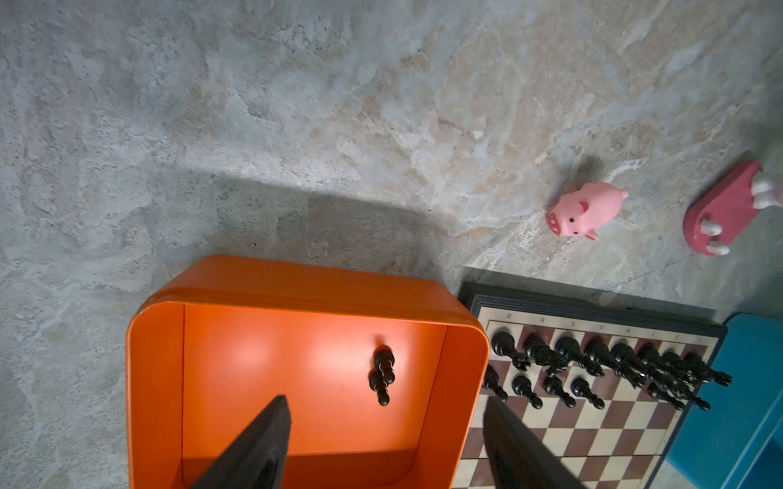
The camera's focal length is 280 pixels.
Q: which is closer to the gripper fingertips, the orange tray at (251, 330) or the black pawn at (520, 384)?
A: the orange tray
Q: Which of the two, the pink pig or the board at (610, 443), is closer to the gripper's fingertips right now?
A: the pink pig
